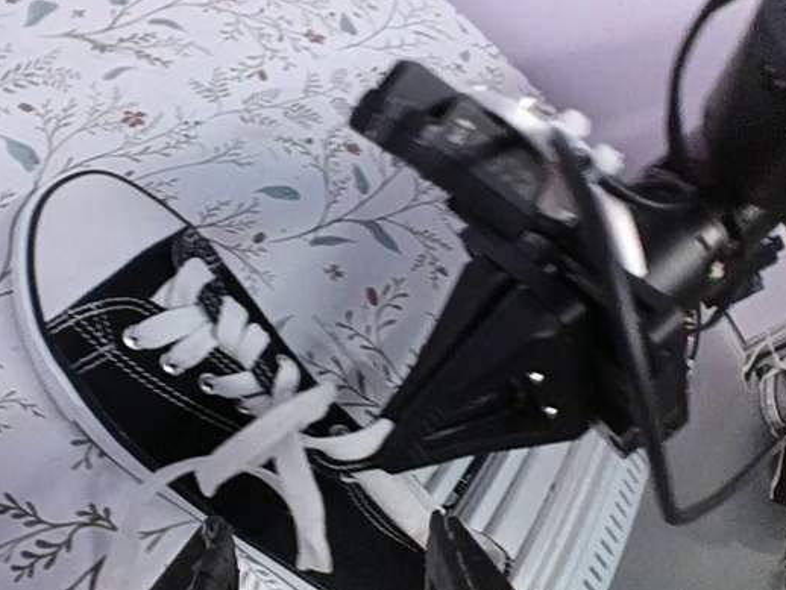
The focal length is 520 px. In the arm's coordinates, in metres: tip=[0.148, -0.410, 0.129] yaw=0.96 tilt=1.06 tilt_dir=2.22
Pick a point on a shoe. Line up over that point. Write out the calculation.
Shoe: pixel (150, 346)
Spot straight below the gripper: (192, 541)
Error right in the picture ≈ -0.031 m
Error up in the picture ≈ 0.066 m
Picture right, in the arm's axes = (cos(yaw), sin(yaw)) = (cos(0.96), sin(0.96)) = (0.574, 0.819)
Picture up, in the arm's axes = (-sin(yaw), cos(yaw)) = (-0.819, 0.574)
Move = error right × picture right + error up × picture up = -0.031 × (0.574, 0.819) + 0.066 × (-0.819, 0.574) = (-0.072, 0.012) m
Target = tip + move = (0.148, -0.410) + (-0.072, 0.012) = (0.076, -0.398) m
Length of the move = √((-0.072)² + 0.012²) = 0.073 m
Already lined up (within 0.02 m)? 0.073 ≥ 0.02, so no
